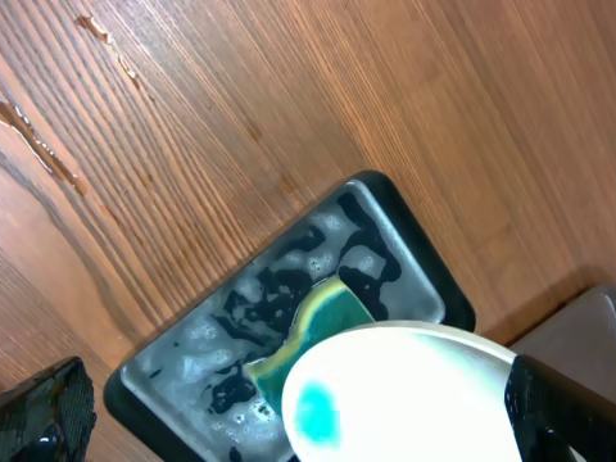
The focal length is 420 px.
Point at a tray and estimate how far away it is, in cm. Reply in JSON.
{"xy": [184, 398], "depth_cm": 34.5}
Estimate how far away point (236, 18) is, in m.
0.317
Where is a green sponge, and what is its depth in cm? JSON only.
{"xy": [331, 312], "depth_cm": 36.1}
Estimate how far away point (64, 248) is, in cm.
30.7
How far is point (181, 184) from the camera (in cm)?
32.3
